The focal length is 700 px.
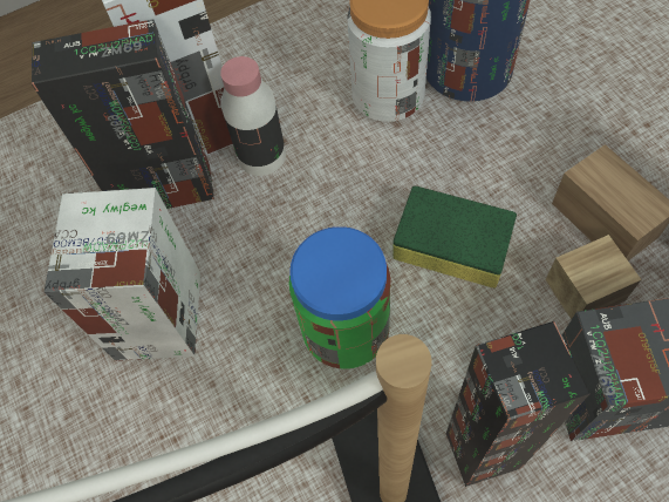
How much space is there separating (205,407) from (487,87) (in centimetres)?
37.1

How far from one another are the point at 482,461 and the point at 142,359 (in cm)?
27.9

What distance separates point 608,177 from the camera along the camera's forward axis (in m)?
0.553

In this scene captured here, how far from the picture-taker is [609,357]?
437 mm

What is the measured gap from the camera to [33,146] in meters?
0.662

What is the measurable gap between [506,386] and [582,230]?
0.288 meters

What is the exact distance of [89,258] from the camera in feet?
1.466

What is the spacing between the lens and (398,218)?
0.602 m

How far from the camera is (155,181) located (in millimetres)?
580

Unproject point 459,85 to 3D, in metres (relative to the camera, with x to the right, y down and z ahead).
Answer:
(0.114, -0.151, 0.629)

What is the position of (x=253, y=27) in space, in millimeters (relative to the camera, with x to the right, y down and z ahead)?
(-84, -232, 715)

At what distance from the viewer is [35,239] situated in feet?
2.016

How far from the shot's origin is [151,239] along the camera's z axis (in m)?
0.456

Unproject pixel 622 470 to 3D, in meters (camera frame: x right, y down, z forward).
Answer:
(0.202, 0.154, 0.500)

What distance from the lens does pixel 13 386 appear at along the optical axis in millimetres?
555
